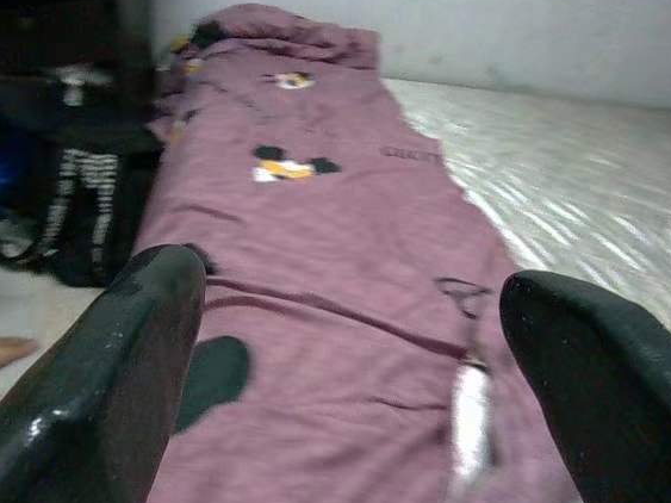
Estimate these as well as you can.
> Which is nearer in depth, the spot at pixel (604, 474) or the spot at pixel (361, 122)?
The spot at pixel (604, 474).
> Which sits further from the lens, the spot at pixel (186, 115) or the spot at pixel (365, 310)?
The spot at pixel (186, 115).
> Which is nearer to the camera, would you say: the spot at pixel (119, 362) or the spot at pixel (505, 403)?
The spot at pixel (119, 362).
> How far does the camera sit from the spot at pixel (335, 478)?
Roughly 11.1in.
